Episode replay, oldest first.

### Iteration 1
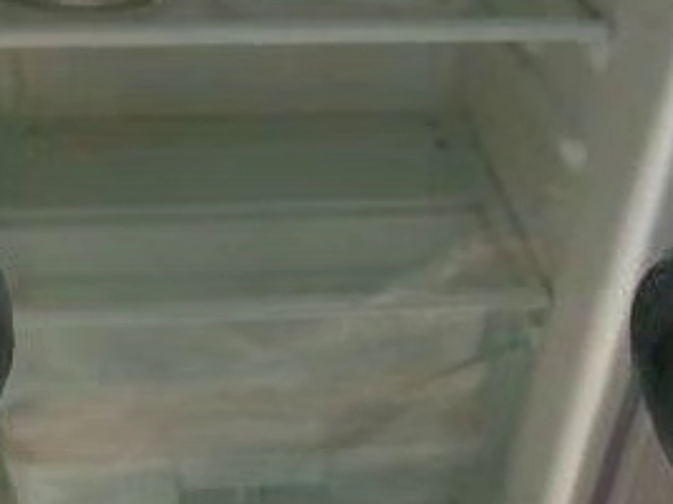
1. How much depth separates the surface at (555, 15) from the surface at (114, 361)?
97 millimetres

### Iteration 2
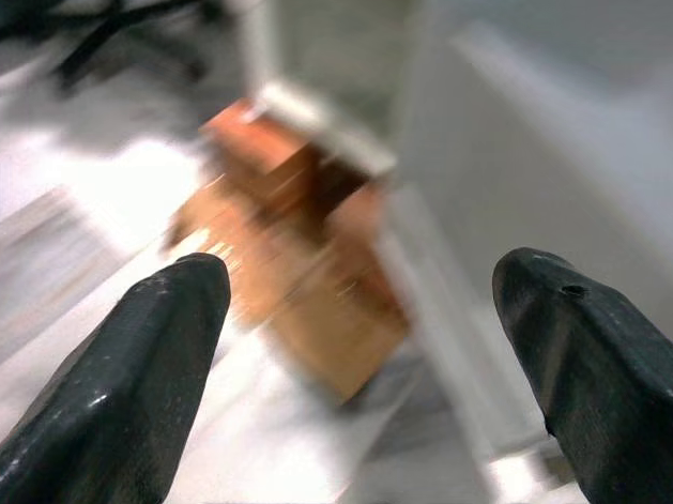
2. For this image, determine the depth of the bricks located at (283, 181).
863 millimetres
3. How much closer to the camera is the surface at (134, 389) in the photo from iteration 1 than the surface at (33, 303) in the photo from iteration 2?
211 millimetres
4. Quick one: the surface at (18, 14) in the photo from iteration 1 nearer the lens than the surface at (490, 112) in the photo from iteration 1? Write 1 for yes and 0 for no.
1
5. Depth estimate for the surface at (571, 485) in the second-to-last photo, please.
625 millimetres
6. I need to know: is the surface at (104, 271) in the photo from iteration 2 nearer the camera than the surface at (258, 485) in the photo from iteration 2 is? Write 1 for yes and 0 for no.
0
